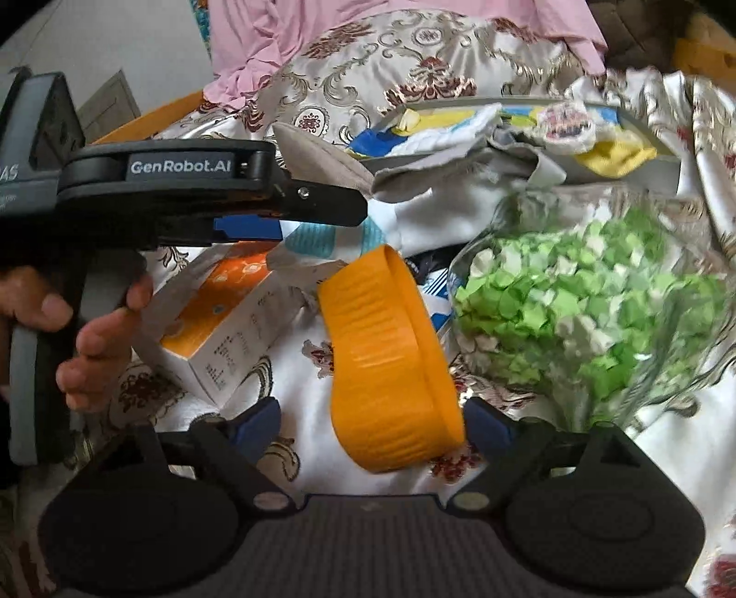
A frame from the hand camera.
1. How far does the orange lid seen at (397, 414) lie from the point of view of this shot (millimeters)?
119
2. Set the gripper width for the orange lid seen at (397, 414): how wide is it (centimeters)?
4.8
